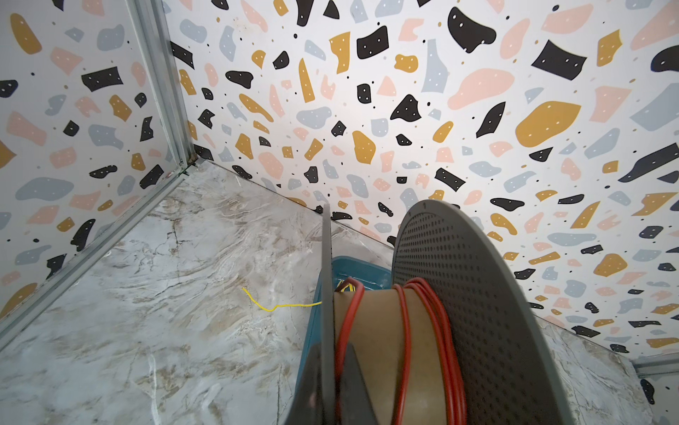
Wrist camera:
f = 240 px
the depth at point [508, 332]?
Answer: 8.1 centimeters
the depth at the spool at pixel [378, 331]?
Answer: 12.6 centimeters
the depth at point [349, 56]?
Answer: 33.1 centimeters
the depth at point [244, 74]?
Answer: 38.9 centimeters
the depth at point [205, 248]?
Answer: 43.1 centimeters
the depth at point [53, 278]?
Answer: 38.4 centimeters
